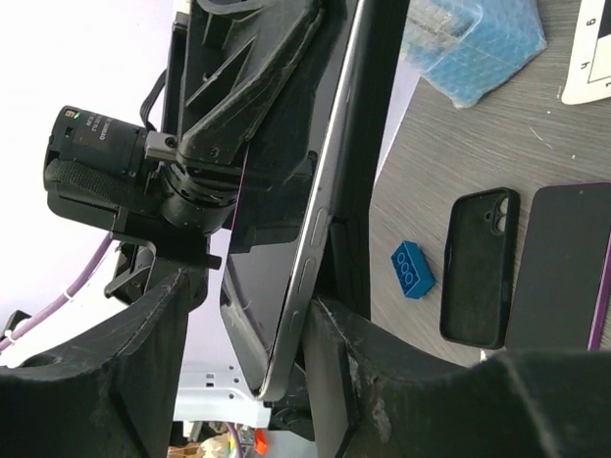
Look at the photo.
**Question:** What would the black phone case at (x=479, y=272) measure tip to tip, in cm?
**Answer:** around 15.1 centimeters

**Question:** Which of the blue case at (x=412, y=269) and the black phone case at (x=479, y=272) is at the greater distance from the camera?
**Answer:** the blue case

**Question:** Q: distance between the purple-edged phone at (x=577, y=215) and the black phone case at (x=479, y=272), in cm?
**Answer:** around 10.3 centimeters

